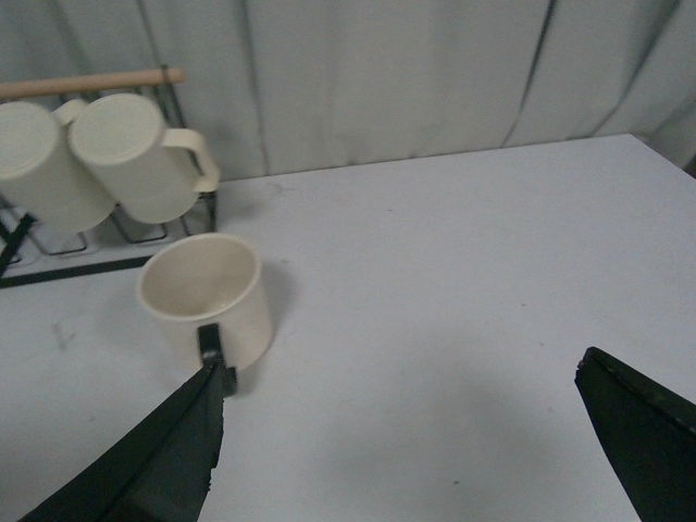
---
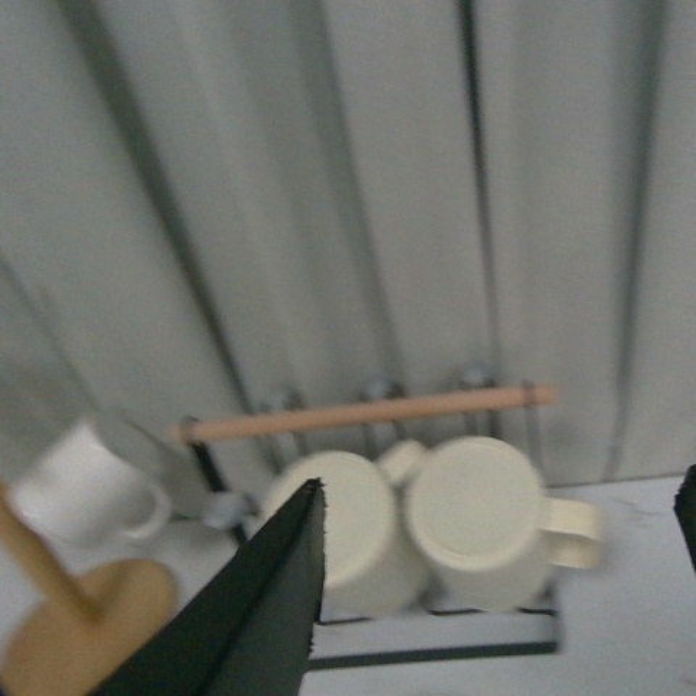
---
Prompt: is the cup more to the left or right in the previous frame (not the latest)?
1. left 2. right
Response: 1.

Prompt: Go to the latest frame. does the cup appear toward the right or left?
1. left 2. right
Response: 2.

